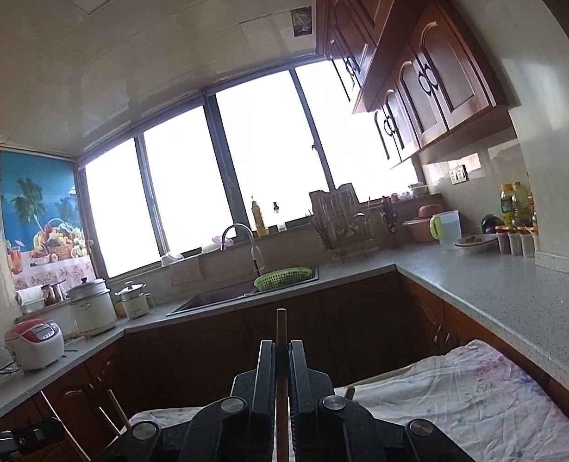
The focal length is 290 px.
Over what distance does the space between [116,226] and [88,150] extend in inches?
28.12

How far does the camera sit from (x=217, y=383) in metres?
1.239

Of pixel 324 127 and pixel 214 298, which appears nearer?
pixel 214 298

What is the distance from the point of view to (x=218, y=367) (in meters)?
1.238

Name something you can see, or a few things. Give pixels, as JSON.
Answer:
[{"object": "grey counter", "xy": [527, 291]}]

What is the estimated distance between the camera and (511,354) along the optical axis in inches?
12.79

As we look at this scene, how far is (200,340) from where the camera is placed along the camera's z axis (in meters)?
1.240

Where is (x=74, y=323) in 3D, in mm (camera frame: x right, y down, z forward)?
(-1234, 491, 1273)

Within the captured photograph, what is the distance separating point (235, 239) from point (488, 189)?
4.722 feet

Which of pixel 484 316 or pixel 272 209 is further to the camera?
pixel 272 209

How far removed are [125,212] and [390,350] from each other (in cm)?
196.6

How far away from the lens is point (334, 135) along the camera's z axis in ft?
6.024

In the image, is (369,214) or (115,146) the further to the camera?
(115,146)

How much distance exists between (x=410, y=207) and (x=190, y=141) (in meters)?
1.521

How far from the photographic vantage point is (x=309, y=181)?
1.853 meters

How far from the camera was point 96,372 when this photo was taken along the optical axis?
95.4 cm

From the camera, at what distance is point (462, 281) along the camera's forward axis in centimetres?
63.7

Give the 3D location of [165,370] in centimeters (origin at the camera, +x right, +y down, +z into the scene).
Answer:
(-61.9, 70.3, 124.9)
